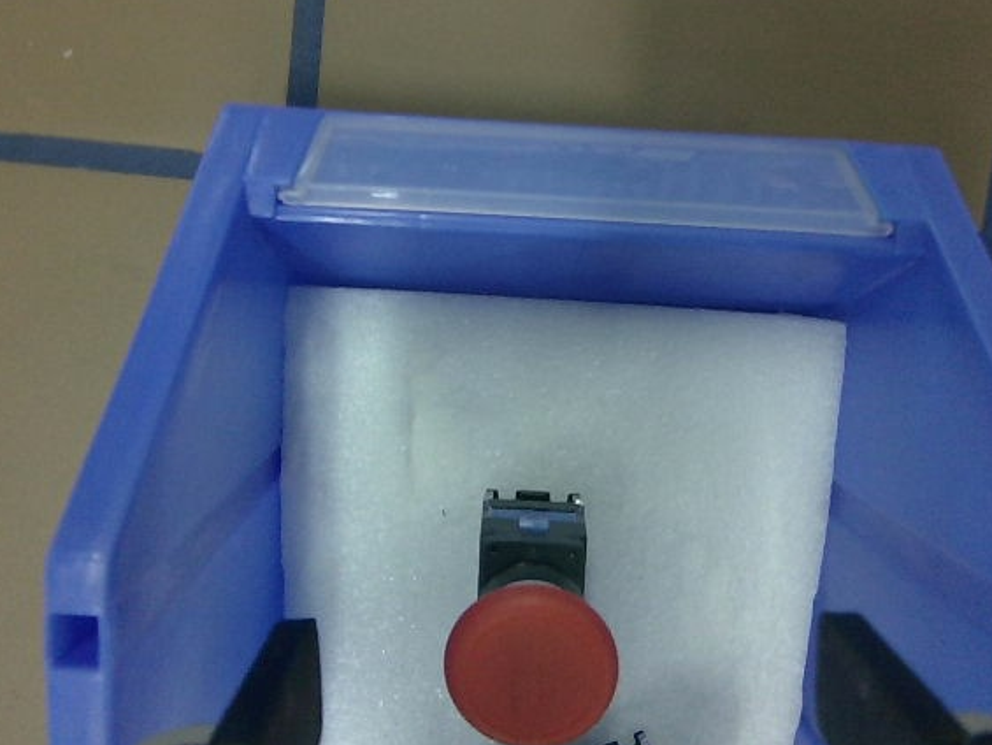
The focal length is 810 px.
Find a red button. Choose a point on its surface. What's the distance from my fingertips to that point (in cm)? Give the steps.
Where the fingertips would meet: pixel (561, 636), depth ≈ 16.0 cm
Red button: pixel (531, 649), depth ≈ 17.7 cm
Ahead = object depth - fingertip depth = 17.7 - 16.0 = 1.7 cm
Right of the fingertips ≈ -0.5 cm
Down from the fingertips ≈ 0.9 cm
Straight-line distance = √(ahead² + right² + down²) = √(1.7² + (-0.5)² + 0.9²) = 2.0 cm
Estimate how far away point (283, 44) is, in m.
0.26
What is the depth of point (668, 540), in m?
0.25
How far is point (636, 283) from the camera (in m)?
0.23
